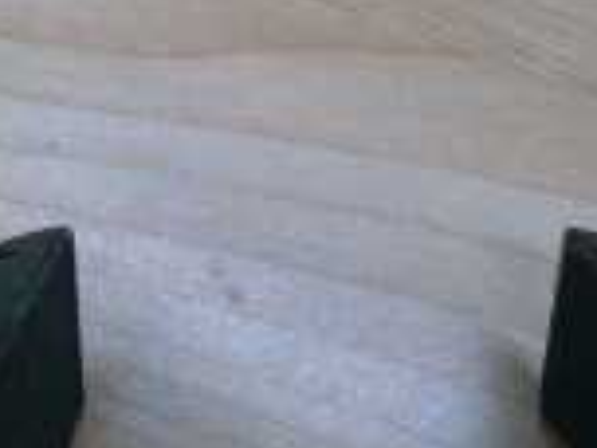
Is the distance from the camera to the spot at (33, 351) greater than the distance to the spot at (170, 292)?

Nope

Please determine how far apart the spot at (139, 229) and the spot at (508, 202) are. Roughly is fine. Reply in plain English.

Straight-line distance, the spot at (139, 229) to the spot at (508, 202): 5cm.

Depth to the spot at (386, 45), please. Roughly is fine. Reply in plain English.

The spot at (386, 45) appears at a camera distance of 14cm.

